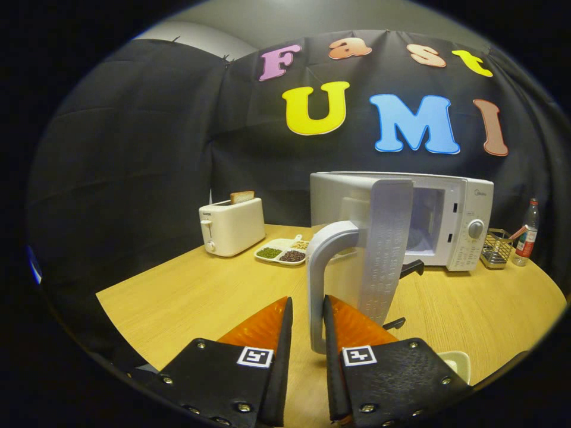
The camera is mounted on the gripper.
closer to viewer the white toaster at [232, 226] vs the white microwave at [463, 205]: The white microwave
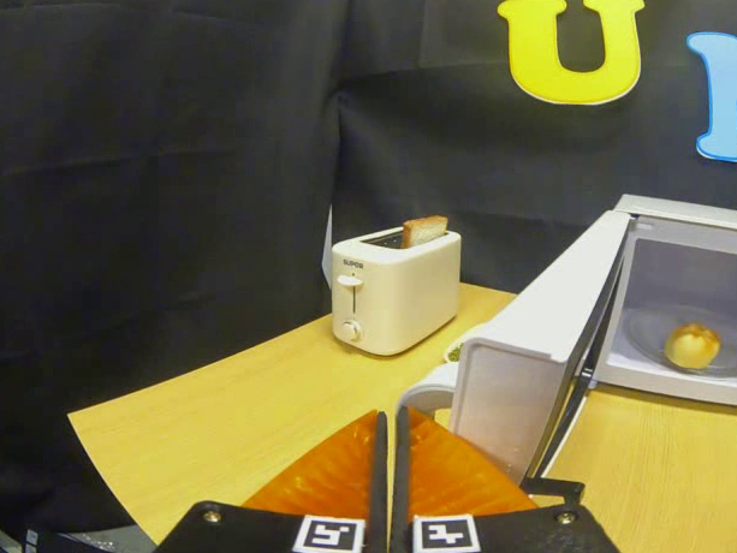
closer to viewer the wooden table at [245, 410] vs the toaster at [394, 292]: The wooden table
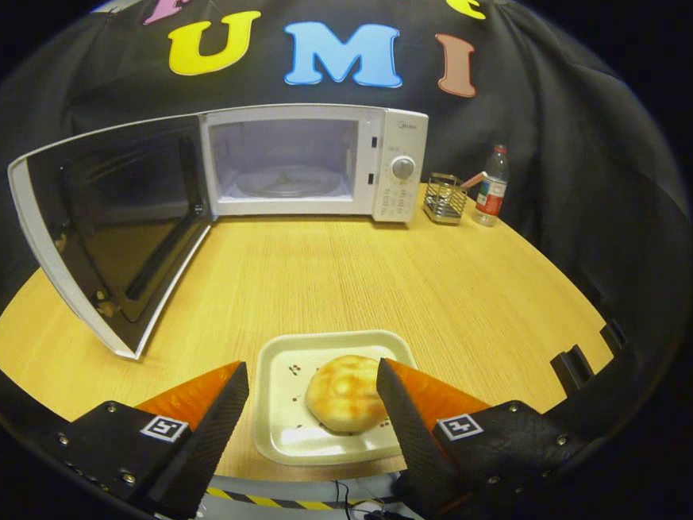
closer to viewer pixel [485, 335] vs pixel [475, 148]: Pixel [485, 335]
